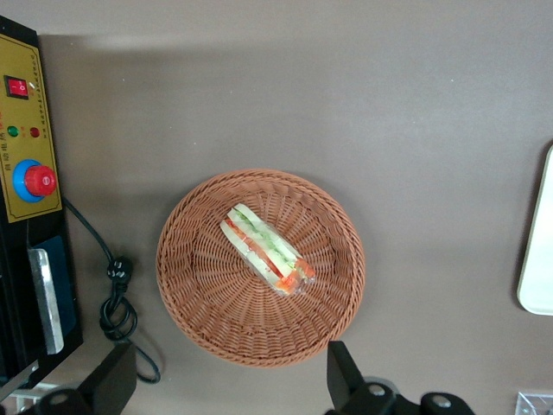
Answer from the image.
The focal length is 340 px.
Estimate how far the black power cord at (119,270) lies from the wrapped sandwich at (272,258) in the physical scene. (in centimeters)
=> 25.5 centimeters
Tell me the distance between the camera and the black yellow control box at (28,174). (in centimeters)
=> 44.5 centimeters
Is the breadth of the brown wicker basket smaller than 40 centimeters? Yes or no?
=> yes
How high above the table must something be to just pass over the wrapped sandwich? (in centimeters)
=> 11.3 centimeters
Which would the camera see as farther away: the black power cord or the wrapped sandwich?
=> the black power cord
